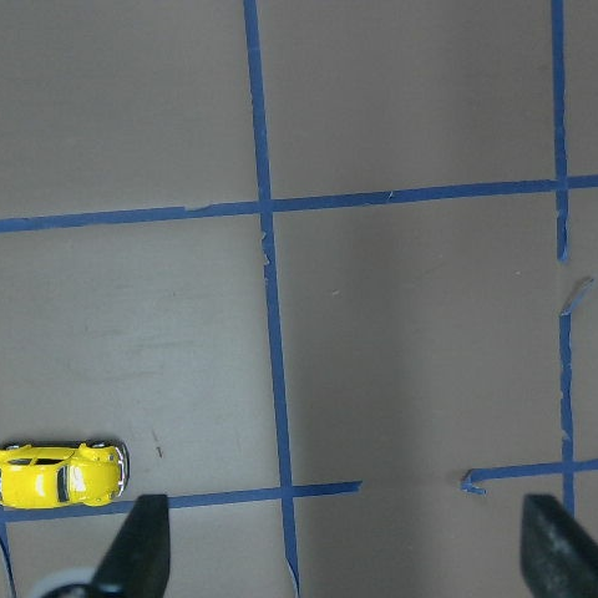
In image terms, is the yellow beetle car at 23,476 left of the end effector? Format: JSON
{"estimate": true}

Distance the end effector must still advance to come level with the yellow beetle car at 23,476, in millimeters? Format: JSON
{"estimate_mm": 276}

